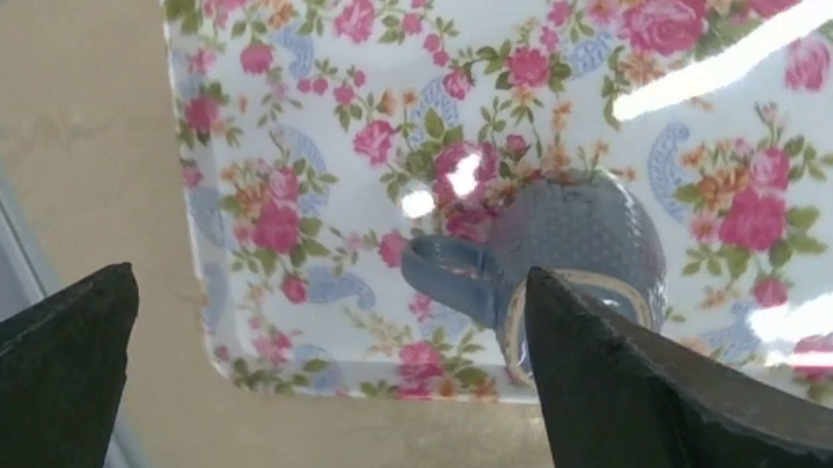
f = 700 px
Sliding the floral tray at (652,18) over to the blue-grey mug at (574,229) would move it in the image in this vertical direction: down.
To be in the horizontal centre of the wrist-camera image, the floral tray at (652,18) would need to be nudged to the left.
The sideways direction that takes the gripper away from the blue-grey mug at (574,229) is left.
